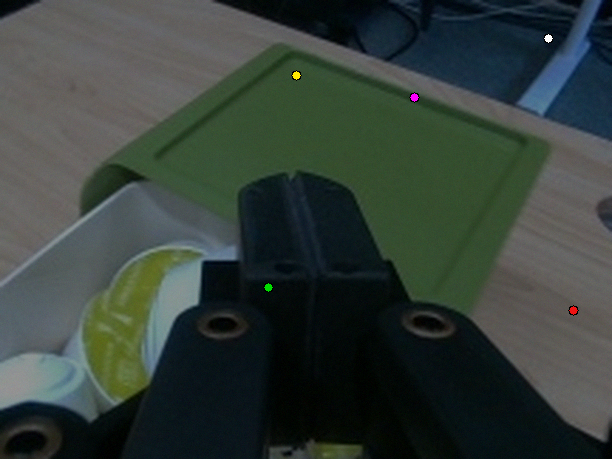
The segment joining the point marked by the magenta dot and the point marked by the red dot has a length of 17.4 cm.
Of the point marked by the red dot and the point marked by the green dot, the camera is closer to the point marked by the green dot.
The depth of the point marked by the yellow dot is 29.4 cm.
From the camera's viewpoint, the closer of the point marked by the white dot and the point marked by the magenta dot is the point marked by the magenta dot.
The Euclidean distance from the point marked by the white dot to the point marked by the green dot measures 209.4 cm.
